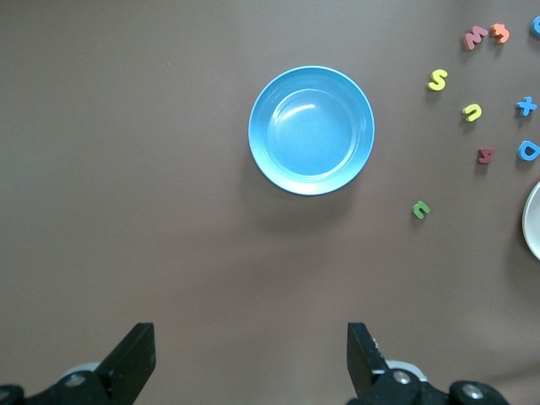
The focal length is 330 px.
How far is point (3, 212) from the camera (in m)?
0.55
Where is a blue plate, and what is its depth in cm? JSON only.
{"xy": [312, 124], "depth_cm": 52.3}
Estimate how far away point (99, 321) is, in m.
0.59
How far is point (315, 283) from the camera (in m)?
0.58
